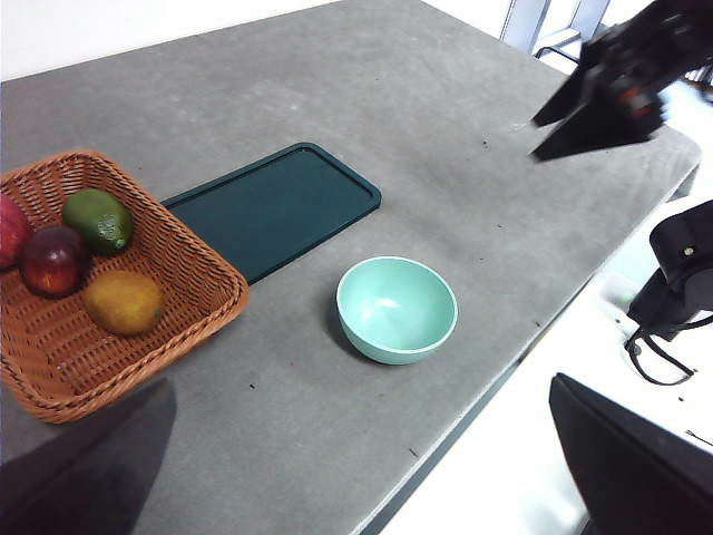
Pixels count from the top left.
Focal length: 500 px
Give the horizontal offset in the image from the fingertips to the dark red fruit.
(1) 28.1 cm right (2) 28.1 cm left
2
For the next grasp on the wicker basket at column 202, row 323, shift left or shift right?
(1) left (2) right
1
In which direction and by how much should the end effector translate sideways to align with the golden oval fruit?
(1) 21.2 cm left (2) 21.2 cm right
1
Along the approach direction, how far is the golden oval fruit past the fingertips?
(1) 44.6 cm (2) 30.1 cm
2
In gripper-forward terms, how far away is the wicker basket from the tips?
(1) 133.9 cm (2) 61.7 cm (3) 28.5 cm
3
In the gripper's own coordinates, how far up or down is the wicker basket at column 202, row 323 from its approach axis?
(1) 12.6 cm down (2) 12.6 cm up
1
